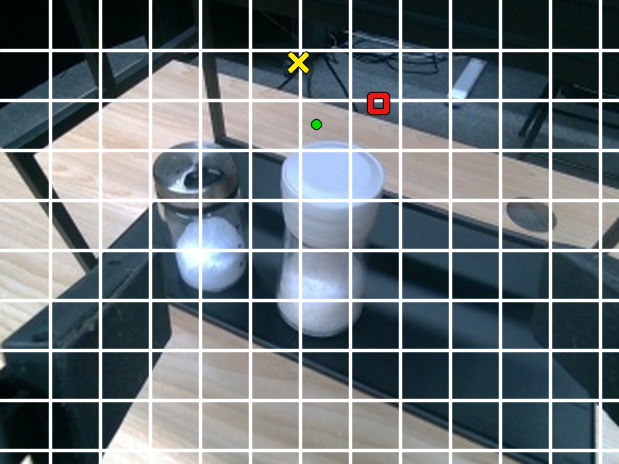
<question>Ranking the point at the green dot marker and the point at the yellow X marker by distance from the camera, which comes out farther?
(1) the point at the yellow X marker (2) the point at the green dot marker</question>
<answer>1</answer>
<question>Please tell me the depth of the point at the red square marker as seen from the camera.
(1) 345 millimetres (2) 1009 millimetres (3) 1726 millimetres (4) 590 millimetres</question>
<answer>3</answer>
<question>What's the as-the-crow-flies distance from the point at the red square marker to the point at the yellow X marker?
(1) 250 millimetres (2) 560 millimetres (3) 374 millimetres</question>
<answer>3</answer>
